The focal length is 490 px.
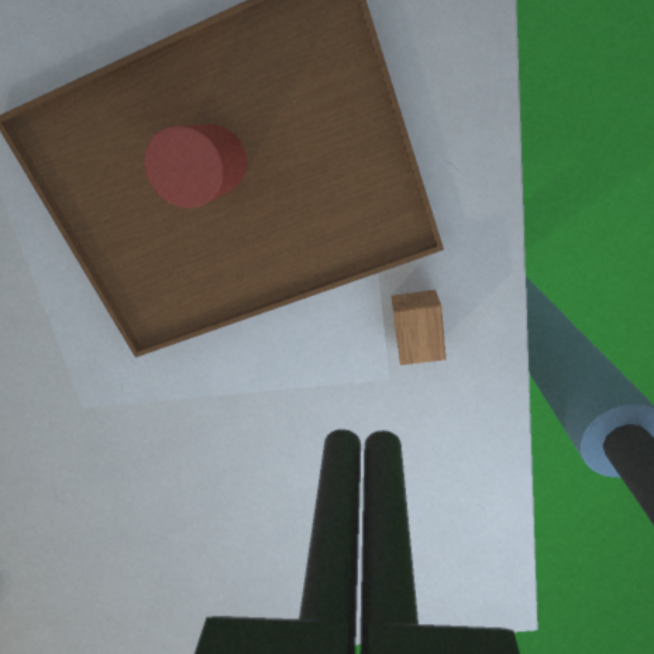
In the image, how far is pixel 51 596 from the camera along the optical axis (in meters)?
0.669

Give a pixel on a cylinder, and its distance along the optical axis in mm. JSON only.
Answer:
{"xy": [195, 164], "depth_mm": 357}

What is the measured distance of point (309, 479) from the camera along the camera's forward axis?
0.563 m

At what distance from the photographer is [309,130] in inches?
16.28

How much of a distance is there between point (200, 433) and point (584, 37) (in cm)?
101.4

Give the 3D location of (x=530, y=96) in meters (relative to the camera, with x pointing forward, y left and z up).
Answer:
(0.984, -0.418, 0.471)

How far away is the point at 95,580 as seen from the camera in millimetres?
651

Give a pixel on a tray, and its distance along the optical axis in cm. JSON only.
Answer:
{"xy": [296, 185], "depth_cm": 43.2}

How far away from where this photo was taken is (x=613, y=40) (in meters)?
0.933

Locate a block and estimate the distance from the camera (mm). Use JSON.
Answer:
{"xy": [419, 327], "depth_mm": 434}

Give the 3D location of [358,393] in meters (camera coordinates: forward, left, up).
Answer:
(0.514, -0.034, -0.070)

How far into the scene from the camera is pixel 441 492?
1.825 feet

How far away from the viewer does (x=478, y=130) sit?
405 millimetres

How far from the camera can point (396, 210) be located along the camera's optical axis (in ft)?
1.423

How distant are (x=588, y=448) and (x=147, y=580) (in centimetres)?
55.4
